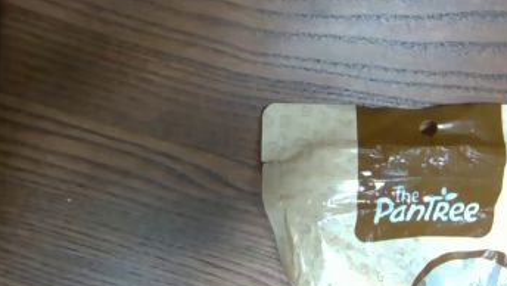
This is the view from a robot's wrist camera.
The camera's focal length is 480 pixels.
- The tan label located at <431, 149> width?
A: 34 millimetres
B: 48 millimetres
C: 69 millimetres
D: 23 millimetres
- C
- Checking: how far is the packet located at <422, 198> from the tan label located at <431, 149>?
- 22 millimetres
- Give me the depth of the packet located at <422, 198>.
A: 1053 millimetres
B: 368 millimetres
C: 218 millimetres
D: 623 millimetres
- C
